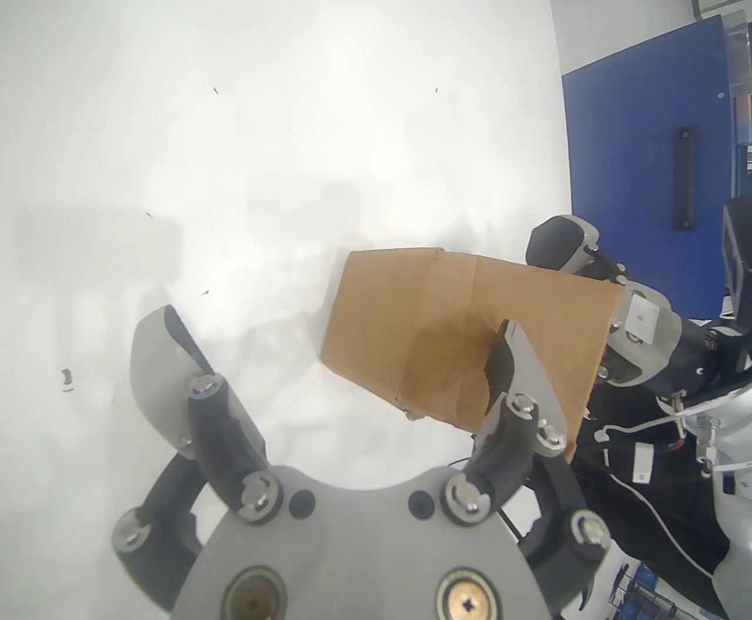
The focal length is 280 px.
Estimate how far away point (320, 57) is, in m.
0.175
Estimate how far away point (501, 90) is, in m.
0.270
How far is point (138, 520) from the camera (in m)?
0.063
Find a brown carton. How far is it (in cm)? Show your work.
Pixel: (411, 306)
Edges: (334, 305), (595, 372)
Apparent size = sqrt((595 - 334)^2 + (372 - 305)^2) = 269 px
True size ≈ 14.4 cm
Distance = focal length * true size / apparent size = 280 * 14.4 / 269 = 15.0 cm
